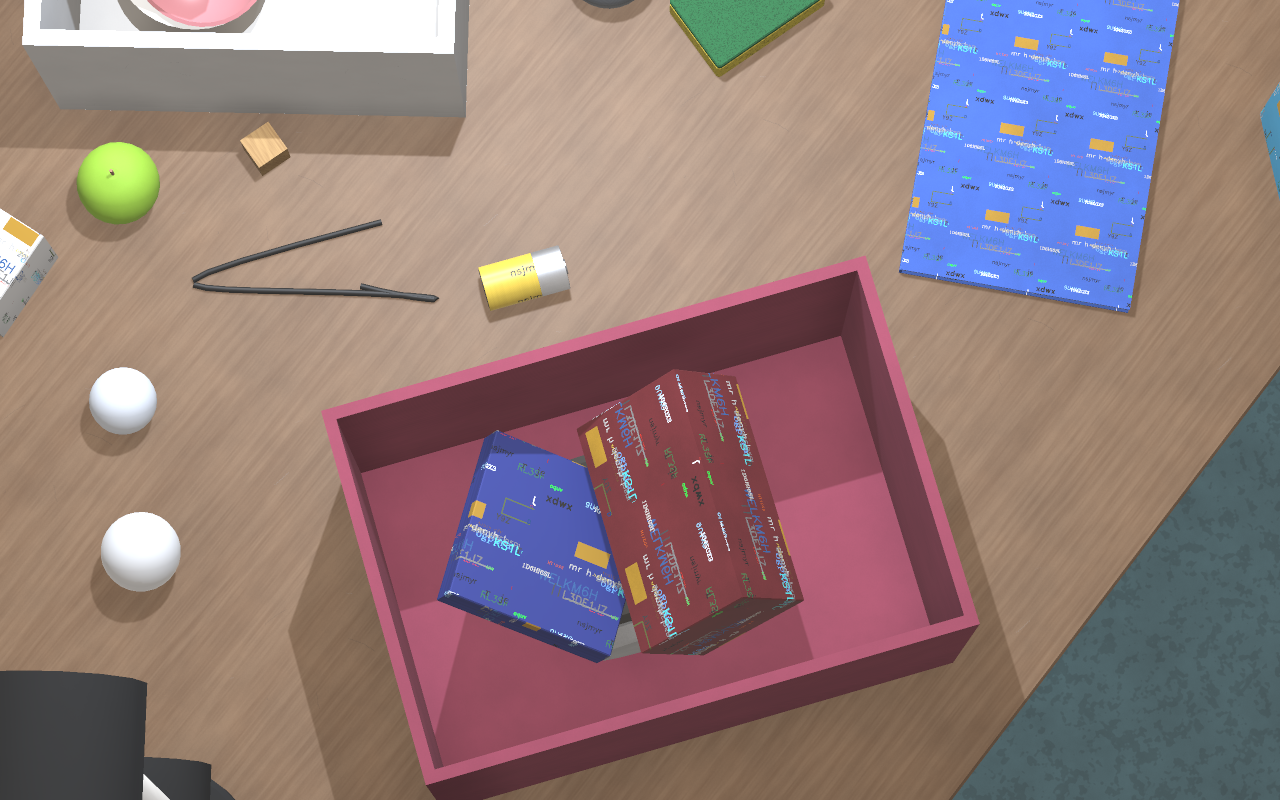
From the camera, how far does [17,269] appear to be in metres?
2.657

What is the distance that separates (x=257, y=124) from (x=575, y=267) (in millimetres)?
259

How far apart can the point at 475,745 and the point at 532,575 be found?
17.6 centimetres

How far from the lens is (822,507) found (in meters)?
2.690

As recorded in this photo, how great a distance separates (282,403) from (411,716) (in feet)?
1.153

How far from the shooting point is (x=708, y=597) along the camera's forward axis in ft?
8.127

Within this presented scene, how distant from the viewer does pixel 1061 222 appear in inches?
107.10

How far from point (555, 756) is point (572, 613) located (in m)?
0.106

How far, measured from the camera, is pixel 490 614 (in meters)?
2.537

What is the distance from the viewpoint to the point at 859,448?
8.852ft

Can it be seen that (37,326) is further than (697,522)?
Yes

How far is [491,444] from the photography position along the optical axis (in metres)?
2.562

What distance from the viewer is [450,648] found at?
2.672m

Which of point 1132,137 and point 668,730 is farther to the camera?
point 1132,137

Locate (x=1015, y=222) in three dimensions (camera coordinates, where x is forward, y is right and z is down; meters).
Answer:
(2.720, 0.275, -0.130)

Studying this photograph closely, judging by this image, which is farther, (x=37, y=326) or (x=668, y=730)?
(x=37, y=326)

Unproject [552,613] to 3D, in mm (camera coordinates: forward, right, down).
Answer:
(2544, -60, 146)
